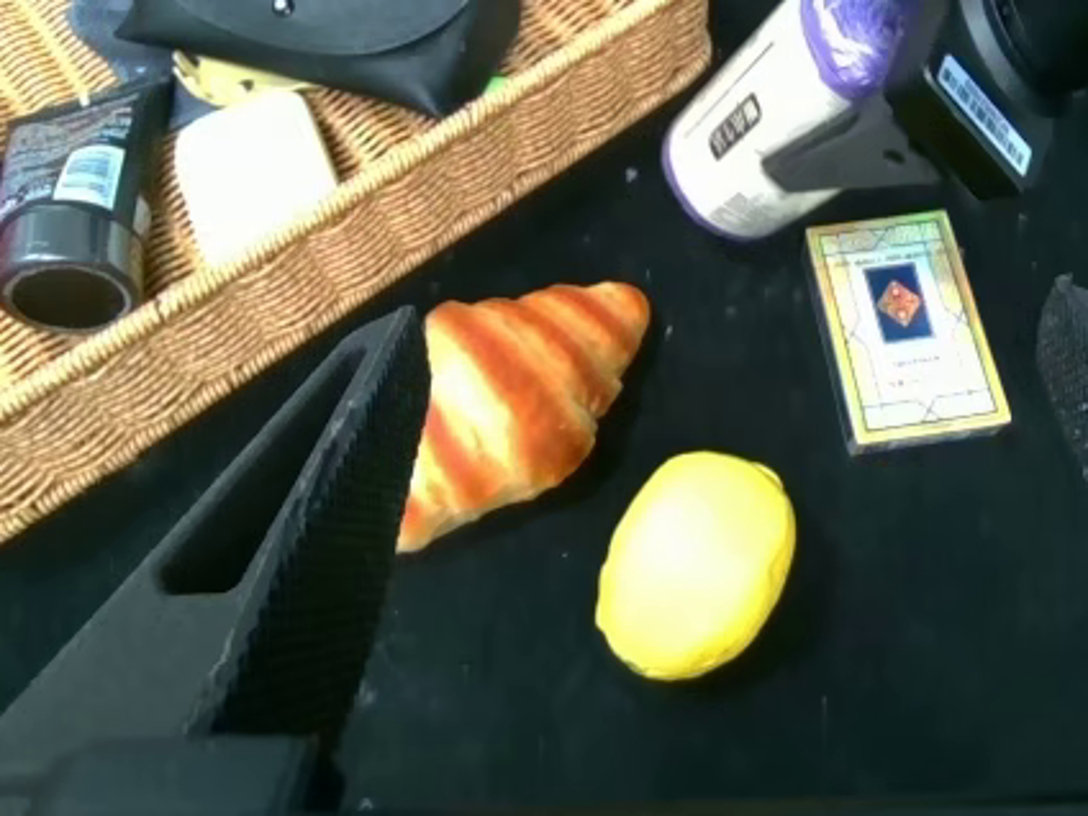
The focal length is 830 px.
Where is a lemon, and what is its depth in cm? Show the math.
Pixel: (701, 547)
Endpoints: (656, 679), (735, 456)
Apparent size = sqrt((735 - 656)^2 + (679 - 456)^2) = 237 px
True size ≈ 7.6 cm
Depth = focal length * true size / apparent size = 830 * 7.6 / 237 = 26.6 cm
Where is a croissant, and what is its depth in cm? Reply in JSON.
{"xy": [532, 355], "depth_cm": 30.5}
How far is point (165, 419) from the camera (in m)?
0.334
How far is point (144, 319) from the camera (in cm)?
28.6
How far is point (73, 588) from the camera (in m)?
0.318
